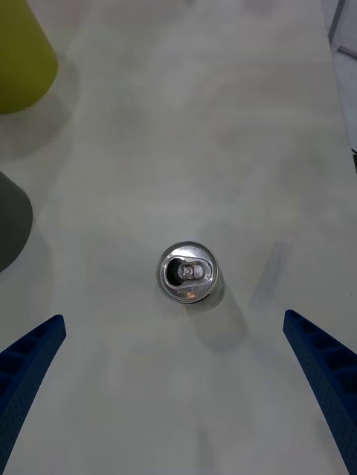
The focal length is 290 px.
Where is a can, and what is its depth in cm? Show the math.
Pixel: (186, 272)
Opposite edges: (185, 304), (198, 243)
Size in the image = sqrt((198 - 185)**2 + (304 - 243)**2) = 62 px
Actual size ~ 5.1 cm
Distance = focal length * actual size / size in the image = 290 * 5.1 / 62 = 23.9 cm
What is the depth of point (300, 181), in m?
0.351
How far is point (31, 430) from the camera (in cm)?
32.9
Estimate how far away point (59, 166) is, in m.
0.435
